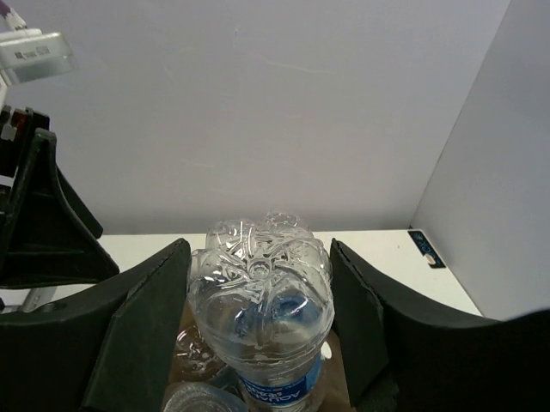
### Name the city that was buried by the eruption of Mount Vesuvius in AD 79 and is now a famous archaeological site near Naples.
The city was Pompeii.

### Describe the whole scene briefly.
Black gripper fingers close around a clear plastic bottle with a blue label, and more clear plastic is visible below it. Behind is a white surface against plain grey walls, with a small dark strip near the right corner. Part of another black and silver device shows at the left edge.

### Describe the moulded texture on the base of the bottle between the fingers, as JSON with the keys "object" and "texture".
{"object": "bottle base", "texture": "ridges radiating from the centre"}

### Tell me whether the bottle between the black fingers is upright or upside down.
Upside down

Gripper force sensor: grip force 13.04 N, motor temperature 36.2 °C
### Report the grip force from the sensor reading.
The grip force is 13.04 N.

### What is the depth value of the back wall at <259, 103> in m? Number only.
0.557

